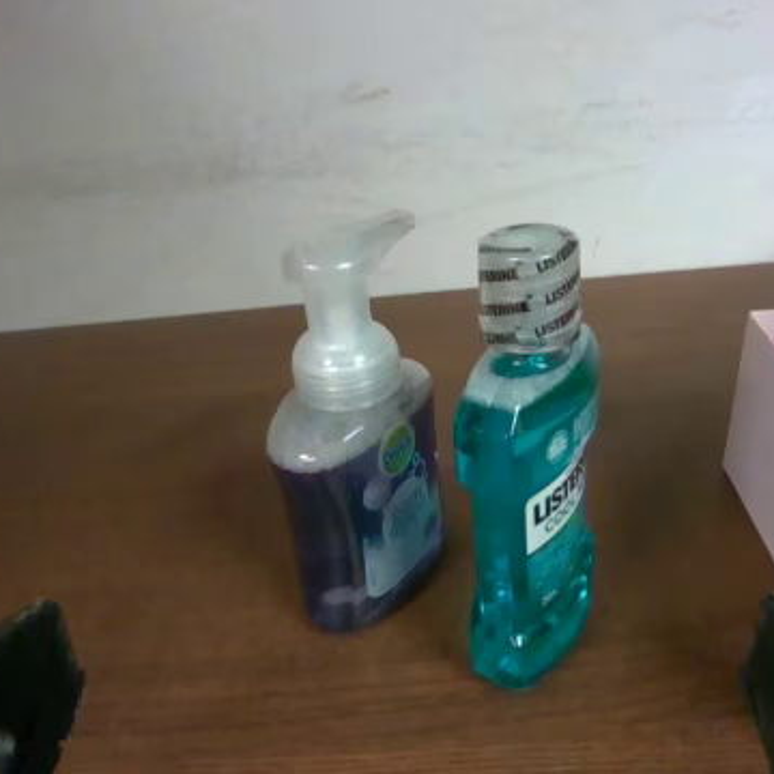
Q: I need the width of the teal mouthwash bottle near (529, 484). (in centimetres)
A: 4.3cm.
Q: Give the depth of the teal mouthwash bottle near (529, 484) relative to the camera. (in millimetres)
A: 221mm.
